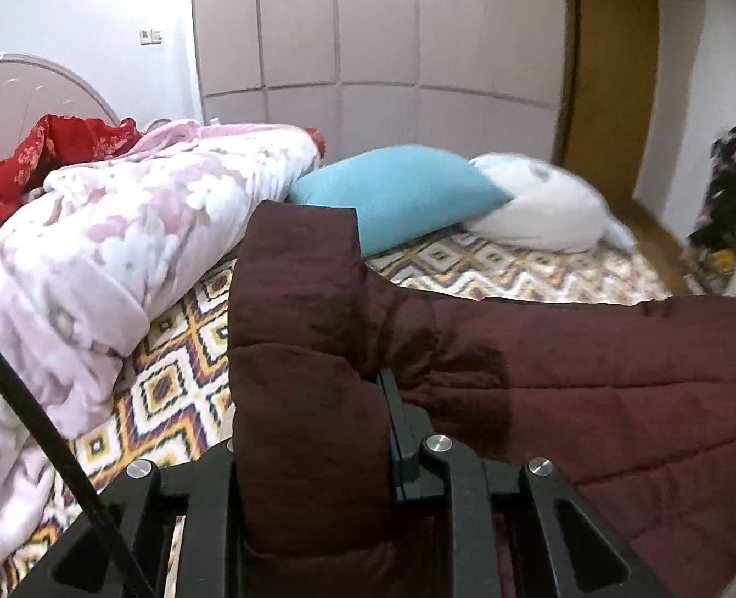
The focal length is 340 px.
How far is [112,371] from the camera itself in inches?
14.53

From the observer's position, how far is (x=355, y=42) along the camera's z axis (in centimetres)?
139.1

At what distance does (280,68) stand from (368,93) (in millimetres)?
511

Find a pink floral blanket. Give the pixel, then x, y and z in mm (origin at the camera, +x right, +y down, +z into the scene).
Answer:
[84,277], at (-373, -27, 332)

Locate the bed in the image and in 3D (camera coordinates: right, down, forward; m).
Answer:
(507, 266), at (0.293, -0.067, 0.665)

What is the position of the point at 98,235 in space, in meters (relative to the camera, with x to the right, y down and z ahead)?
(-0.388, -0.091, 0.370)

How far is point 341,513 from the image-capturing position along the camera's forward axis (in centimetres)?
7.1

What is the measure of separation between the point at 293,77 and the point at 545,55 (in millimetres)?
1415

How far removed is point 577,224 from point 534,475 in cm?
76.3

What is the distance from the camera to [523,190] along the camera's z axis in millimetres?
654

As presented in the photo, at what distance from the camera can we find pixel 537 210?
0.648m

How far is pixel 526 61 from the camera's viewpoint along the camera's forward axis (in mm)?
1348

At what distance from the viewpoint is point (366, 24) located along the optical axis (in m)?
1.320

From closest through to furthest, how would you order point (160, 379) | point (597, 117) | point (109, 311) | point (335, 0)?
point (109, 311), point (160, 379), point (335, 0), point (597, 117)

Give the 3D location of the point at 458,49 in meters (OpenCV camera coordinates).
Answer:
(0.500, -1.283, 1.366)

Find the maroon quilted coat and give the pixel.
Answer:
[589, 381]

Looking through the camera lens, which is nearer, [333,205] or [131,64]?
[333,205]

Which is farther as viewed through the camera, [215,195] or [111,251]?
[215,195]

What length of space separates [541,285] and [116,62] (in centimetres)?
173.3

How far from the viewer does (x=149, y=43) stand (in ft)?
3.362
